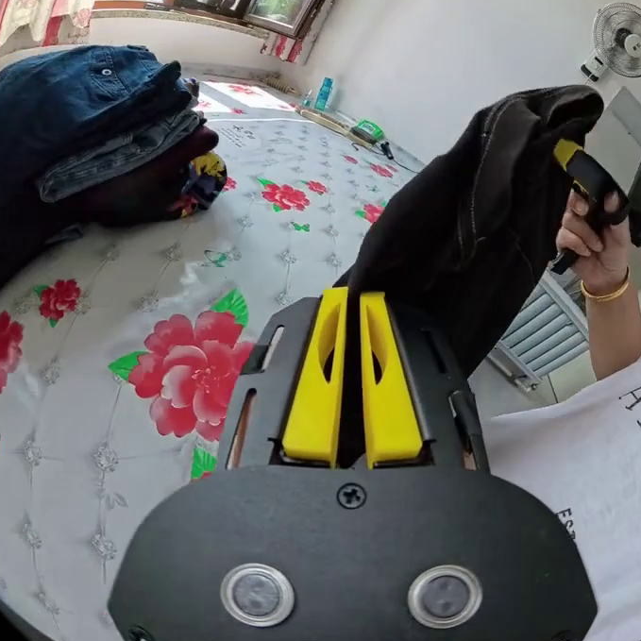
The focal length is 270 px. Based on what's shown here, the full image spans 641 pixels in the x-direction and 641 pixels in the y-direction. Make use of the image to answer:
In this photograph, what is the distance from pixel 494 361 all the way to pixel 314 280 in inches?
79.01

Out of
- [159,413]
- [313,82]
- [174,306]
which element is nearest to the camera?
[159,413]

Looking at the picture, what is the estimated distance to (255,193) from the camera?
628mm

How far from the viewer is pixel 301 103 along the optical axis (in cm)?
138.5

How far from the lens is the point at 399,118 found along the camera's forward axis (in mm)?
1297

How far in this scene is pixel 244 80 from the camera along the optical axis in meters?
1.31

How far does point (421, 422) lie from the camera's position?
6.8cm

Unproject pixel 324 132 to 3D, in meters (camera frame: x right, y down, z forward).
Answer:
(-0.007, -0.958, 1.160)

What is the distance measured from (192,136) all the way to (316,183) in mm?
472

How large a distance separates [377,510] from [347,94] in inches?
78.51

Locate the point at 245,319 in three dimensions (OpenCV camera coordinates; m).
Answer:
(-0.118, 0.000, 0.417)

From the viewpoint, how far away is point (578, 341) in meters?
1.34

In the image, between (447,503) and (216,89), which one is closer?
(447,503)

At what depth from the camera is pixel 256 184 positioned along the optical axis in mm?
649

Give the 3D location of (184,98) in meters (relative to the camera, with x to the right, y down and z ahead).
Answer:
(-0.237, -0.344, 0.308)

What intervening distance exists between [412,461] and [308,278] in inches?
18.89

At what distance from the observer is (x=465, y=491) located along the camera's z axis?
0.153ft

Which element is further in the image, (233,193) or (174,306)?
(233,193)

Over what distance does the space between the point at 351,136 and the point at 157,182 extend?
4.050 feet

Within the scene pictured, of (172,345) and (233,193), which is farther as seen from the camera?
(233,193)

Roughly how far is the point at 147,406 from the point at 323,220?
577 millimetres

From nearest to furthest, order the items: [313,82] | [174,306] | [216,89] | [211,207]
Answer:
[174,306] < [211,207] < [216,89] < [313,82]

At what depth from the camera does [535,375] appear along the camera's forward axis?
68.39 inches
